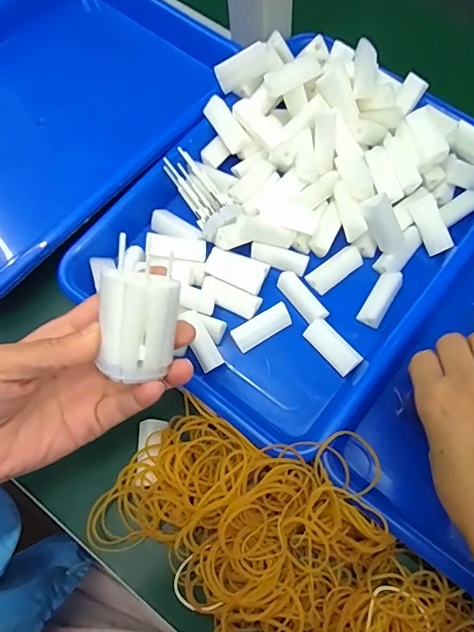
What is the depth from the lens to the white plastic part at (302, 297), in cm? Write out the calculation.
Edges: (283, 272), (323, 319)
Physical size parallel to the image plane ≈ 4.8 cm
Size in pixels = √((323 − 283)² + (319 − 272)²) = 62 px
Focal length ≈ 450 px
Distance from the camera = focal length × physical size ÷ size in pixels = 450 × 4.8 ÷ 62 = 34.8 cm
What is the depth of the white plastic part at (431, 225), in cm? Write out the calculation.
Edges: (419, 198), (442, 252)
Physical size parallel to the image plane ≈ 4.8 cm
Size in pixels = √((442 − 419)² + (252 − 198)²) = 59 px
Distance from the camera = focal length × physical size ÷ size in pixels = 450 × 4.8 ÷ 59 = 36.6 cm
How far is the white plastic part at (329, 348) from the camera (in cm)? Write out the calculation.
Edges: (309, 324), (353, 369)
Physical size parallel to the image plane ≈ 4.7 cm
Size in pixels = √((353 − 309)² + (369 − 324)²) = 63 px
Distance from the camera = focal length × physical size ÷ size in pixels = 450 × 4.7 ÷ 63 = 33.6 cm
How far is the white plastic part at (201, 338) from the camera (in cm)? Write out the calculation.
Edges: (184, 311), (214, 369)
Physical size parallel to the image plane ≈ 4.8 cm
Size in pixels = √((214 − 184)² + (369 − 311)²) = 65 px
Distance from the camera = focal length × physical size ÷ size in pixels = 450 × 4.8 ÷ 65 = 33.2 cm
